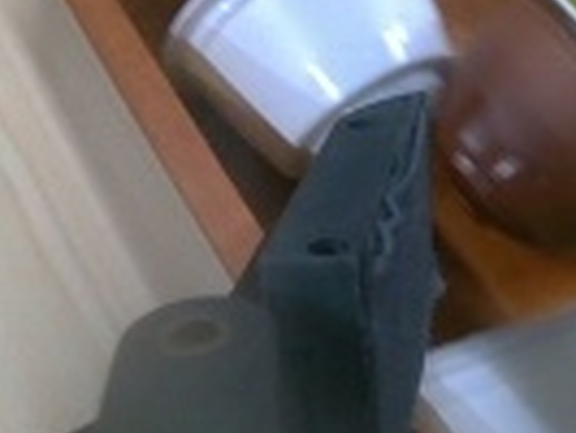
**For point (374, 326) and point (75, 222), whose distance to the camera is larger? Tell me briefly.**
I think point (75, 222).

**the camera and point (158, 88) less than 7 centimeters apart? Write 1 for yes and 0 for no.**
0

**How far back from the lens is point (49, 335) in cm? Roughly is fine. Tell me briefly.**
Roughly 19 centimeters.

